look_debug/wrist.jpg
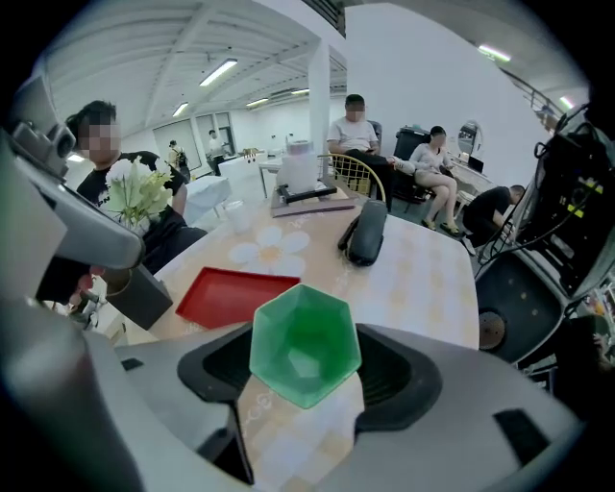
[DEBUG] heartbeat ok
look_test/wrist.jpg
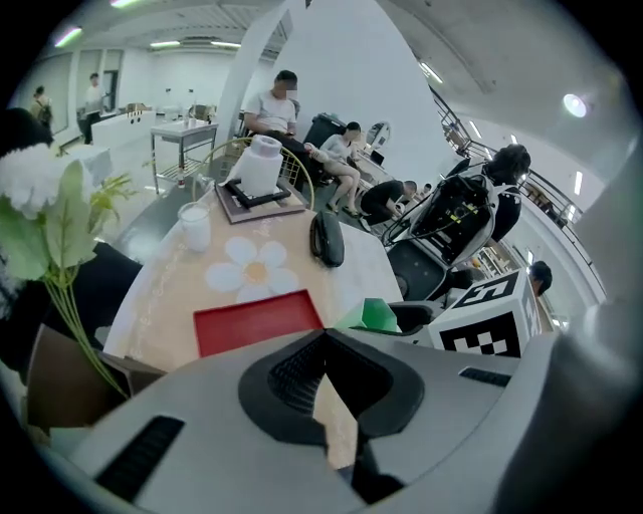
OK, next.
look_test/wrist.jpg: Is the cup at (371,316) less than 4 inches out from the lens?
no

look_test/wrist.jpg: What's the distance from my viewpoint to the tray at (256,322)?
Looks like 8.7 inches.

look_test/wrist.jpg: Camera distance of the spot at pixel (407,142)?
I'd say 99.1 inches.

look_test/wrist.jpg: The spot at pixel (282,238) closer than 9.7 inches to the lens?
no

